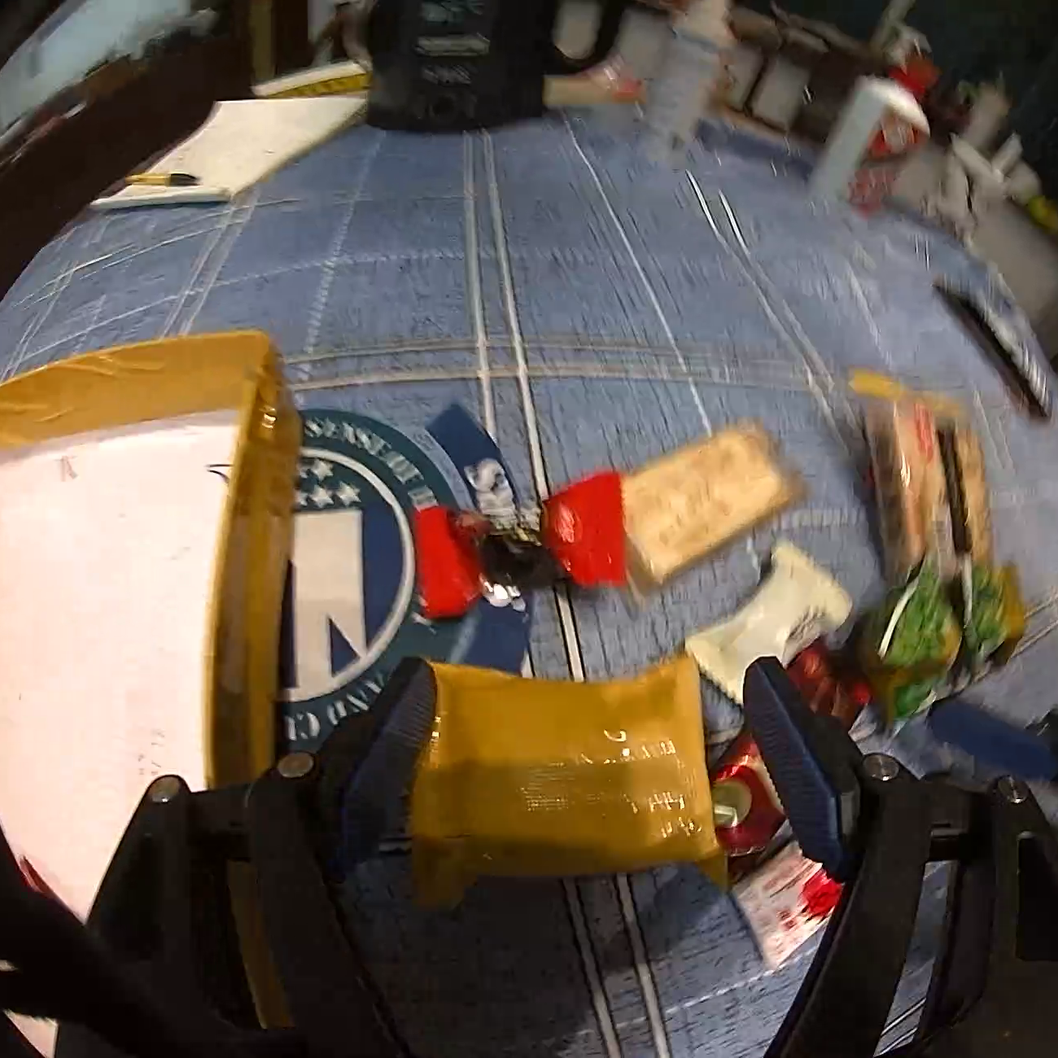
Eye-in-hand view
Does the small red candy wrapper at (583, 526) surpass 1 centimeter in width? Return a boolean. -> true
How far does the small red candy wrapper at (583, 526) lie from the point of view of this shot (cm)? Use a full sentence. -> The picture puts the small red candy wrapper at (583, 526) at a depth of 13.7 centimeters.
